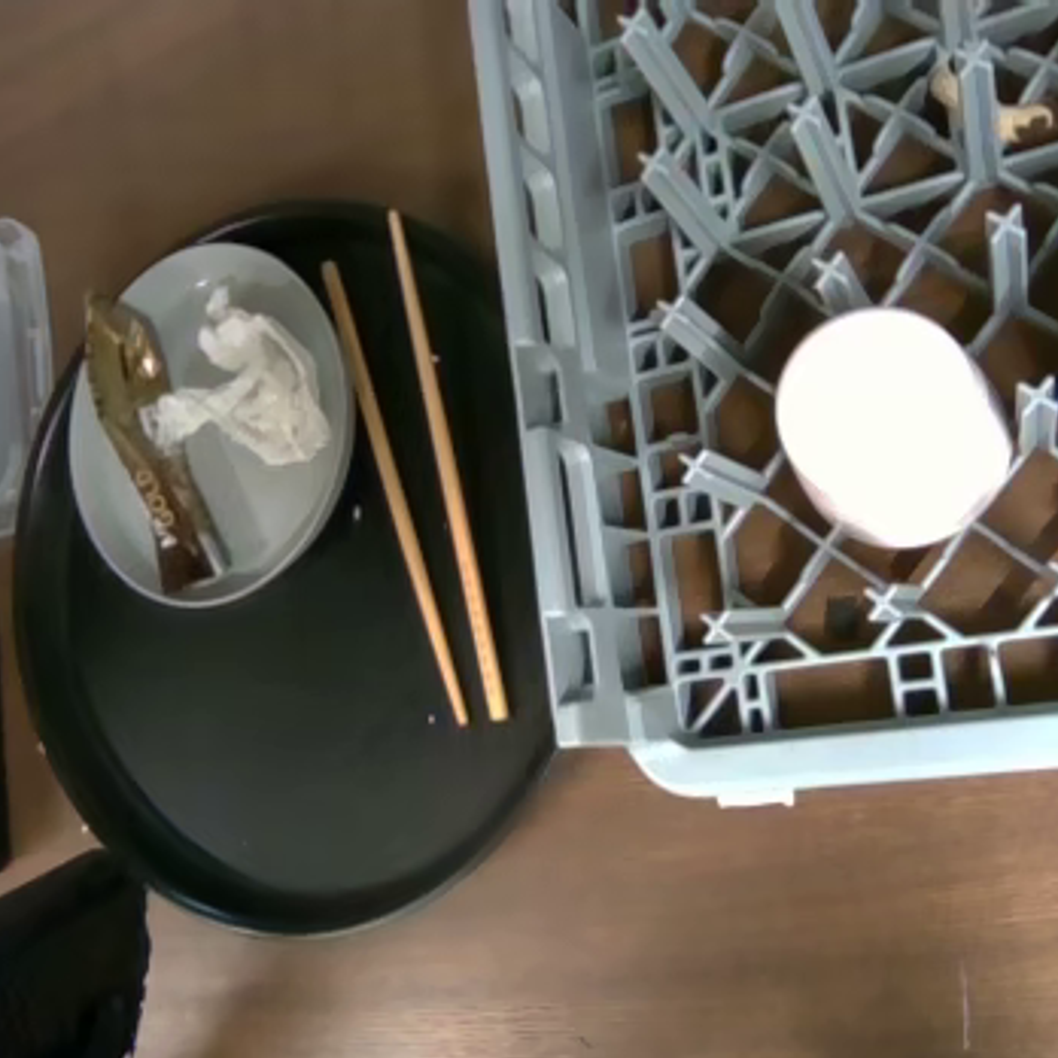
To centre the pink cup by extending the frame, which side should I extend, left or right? right
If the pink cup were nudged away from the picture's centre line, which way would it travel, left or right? right
